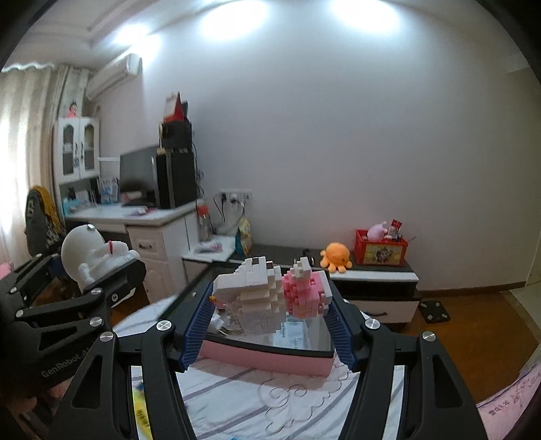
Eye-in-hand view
Nearer to camera: the surface at (x=395, y=186), or the surface at (x=311, y=338)?
The surface at (x=311, y=338)
Along the viewing direction, how far away is the surface at (x=134, y=257)?
13 cm
What's the depth of the surface at (x=395, y=190) in this frame?
119 cm
Estimate the distance between the camera and the surface at (x=296, y=221).
141 cm
What distance separates the surface at (x=437, y=276) from the camera?
127 cm
